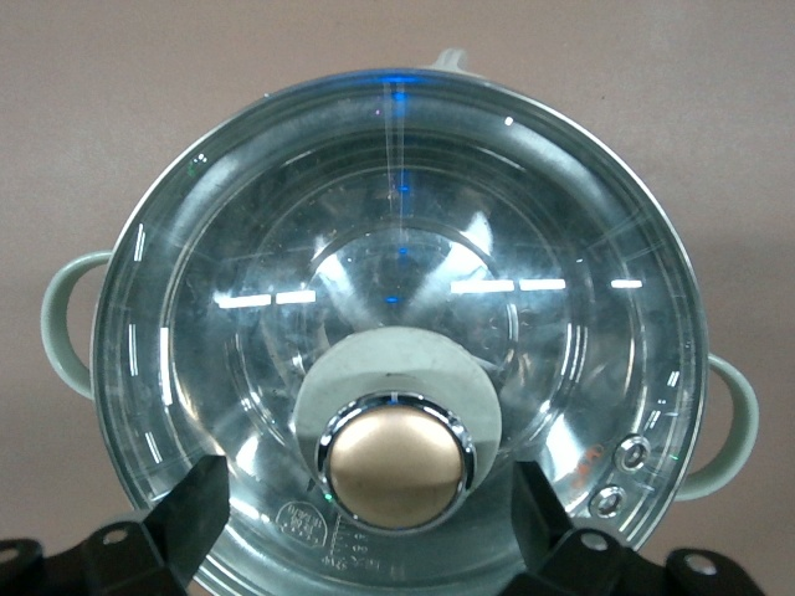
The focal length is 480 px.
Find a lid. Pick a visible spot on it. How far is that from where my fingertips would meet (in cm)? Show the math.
Where the fingertips would meet: at (371, 485), depth: about 16.4 cm
Lid: at (415, 199), depth: about 19.5 cm
Ahead = object depth - fingertip depth = 19.5 - 16.4 = 3.1 cm
Right of the fingertips: about 1.6 cm
Down from the fingertips: about -10.4 cm
Straight-line distance = sqrt(ahead^2 + right^2 + down^2) = sqrt(3.1^2 + 1.6^2 + (-10.4)^2) = 11.0 cm
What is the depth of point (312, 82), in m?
0.168
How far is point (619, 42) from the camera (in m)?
0.286
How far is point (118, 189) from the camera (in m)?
0.314
